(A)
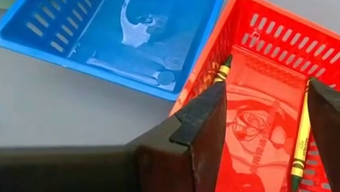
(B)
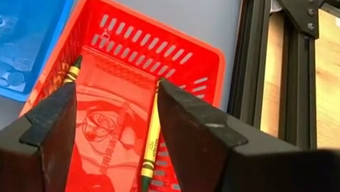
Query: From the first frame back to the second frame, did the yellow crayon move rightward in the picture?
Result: No
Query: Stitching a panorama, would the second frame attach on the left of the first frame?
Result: No
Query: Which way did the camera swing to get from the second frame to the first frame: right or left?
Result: Left
